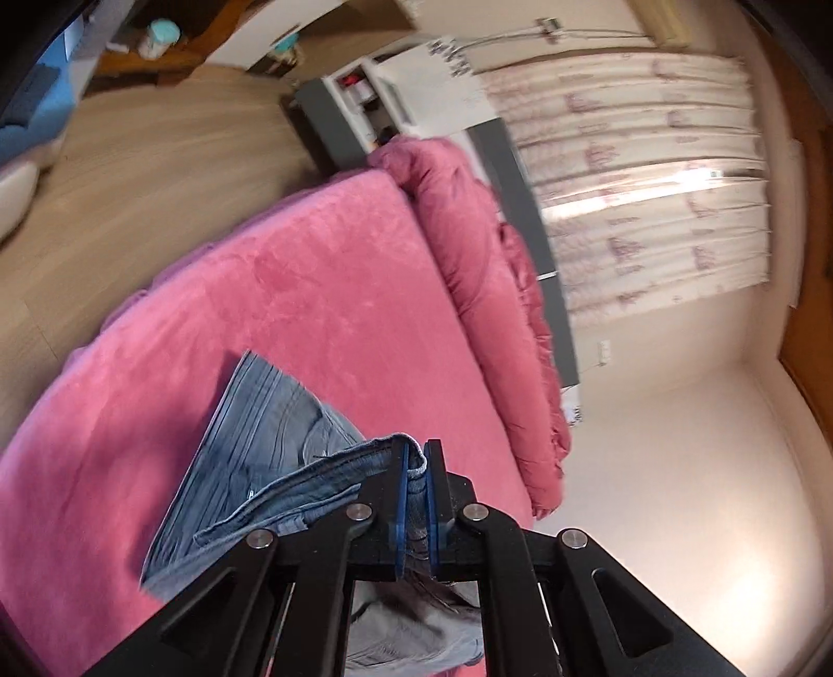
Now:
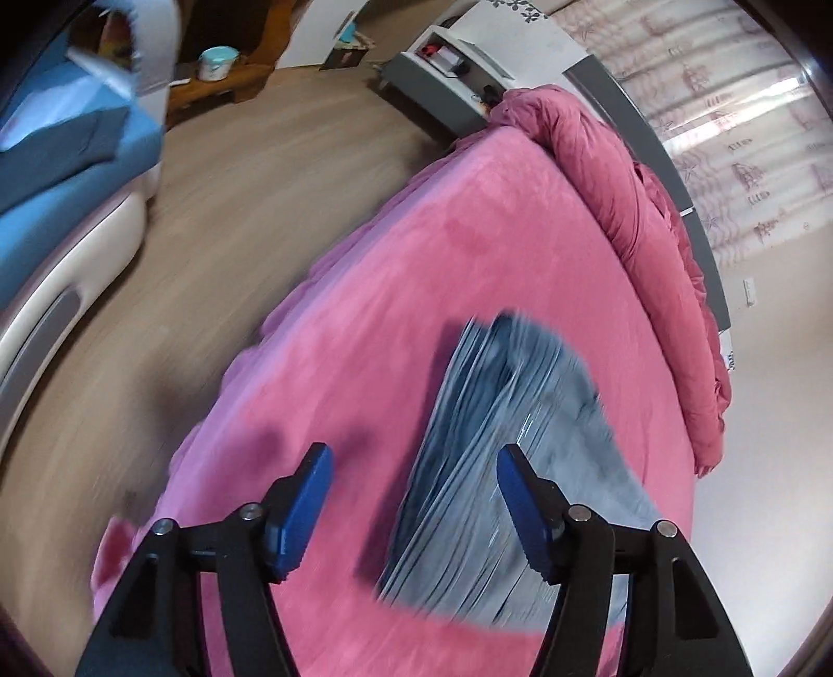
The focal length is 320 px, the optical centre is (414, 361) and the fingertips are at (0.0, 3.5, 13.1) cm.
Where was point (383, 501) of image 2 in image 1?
[150, 498]
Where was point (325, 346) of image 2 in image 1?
[120, 354]
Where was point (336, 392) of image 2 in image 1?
[121, 395]
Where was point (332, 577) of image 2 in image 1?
[109, 558]
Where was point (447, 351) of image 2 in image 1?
[227, 374]
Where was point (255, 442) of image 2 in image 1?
[57, 427]
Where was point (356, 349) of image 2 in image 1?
[143, 360]
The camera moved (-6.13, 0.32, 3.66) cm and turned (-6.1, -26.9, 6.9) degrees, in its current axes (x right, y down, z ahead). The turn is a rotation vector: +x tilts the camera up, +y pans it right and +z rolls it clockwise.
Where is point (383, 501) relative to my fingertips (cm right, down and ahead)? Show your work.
In image 1: (150, 498)
Lens distortion: too large to triangulate
Estimated depth ≈ 18.1 cm
Right of the camera ≈ -1.9 cm
Down from the camera ≈ 8.5 cm
From the fingertips = (right, down, depth) - fingertips = (-1.9, 8.5, 18.1) - (0.0, 3.5, 13.1) = (-1.9, 5.0, 5.0) cm
If I closed now, would that point be between the fingertips? no
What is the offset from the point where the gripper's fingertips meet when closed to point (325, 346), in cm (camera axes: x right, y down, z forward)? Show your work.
In image 1: (120, 354)
Lens distortion: too large to triangulate
Estimated depth ≈ 19.6 cm
Right of the camera ≈ -5.6 cm
Down from the camera ≈ -1.0 cm
From the fingertips = (right, down, depth) - fingertips = (-5.6, -1.0, 19.6) - (0.0, 3.5, 13.1) = (-5.6, -4.5, 6.5) cm
If I closed now, would that point be between the fingertips? no
